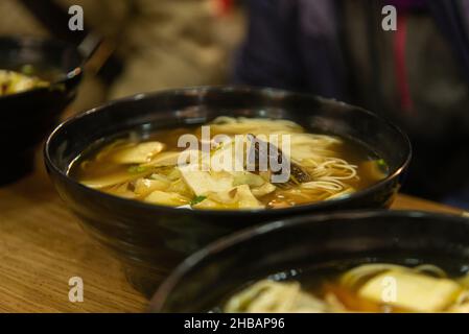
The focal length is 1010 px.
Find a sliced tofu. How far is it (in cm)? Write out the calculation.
Location: (412, 291)
Opposite edges: (361, 287), (458, 294)
Size in the image = √((458 − 361)² + (294 − 287)²) = 97 px
True size ≈ 4.0 cm
Depth = focal length × true size / size in the image = 1010 × 4.0 / 97 = 41.6 cm
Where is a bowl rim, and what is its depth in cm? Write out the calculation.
Location: (225, 89)
Opposite edges: (46, 145), (409, 158)
Size in the image = √((409 − 46)² + (158 − 145)²) = 363 px
True size ≈ 21.1 cm
Depth = focal length × true size / size in the image = 1010 × 21.1 / 363 = 58.7 cm
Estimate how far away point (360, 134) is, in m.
0.552
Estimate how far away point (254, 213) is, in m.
0.432
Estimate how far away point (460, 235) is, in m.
0.428
